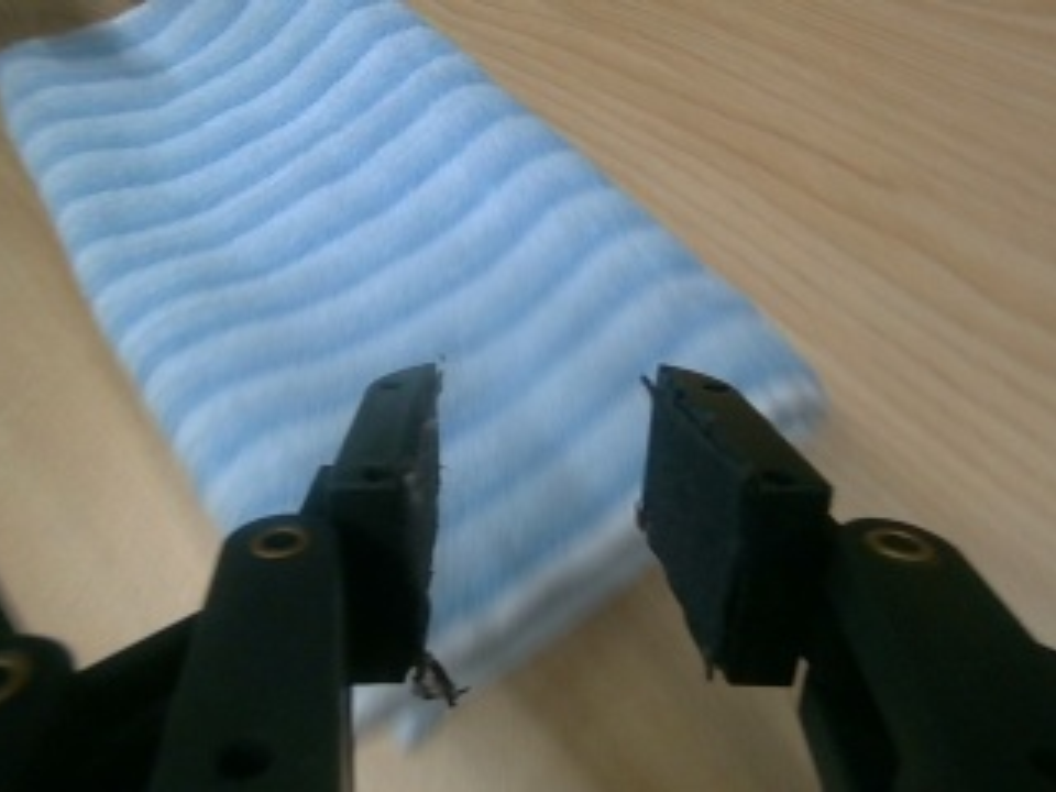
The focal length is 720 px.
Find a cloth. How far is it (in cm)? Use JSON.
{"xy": [354, 249], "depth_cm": 21.5}
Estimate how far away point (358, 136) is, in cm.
23.4
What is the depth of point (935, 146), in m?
0.211
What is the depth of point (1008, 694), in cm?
5.3
